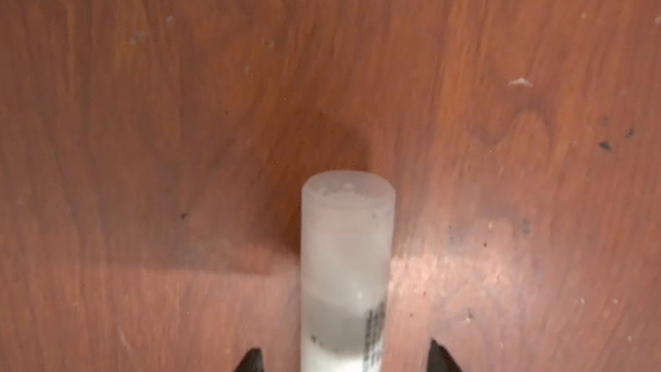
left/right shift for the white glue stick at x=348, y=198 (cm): right: 0.1
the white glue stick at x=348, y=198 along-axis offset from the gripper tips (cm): 1.9
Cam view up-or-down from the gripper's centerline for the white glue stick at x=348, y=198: up
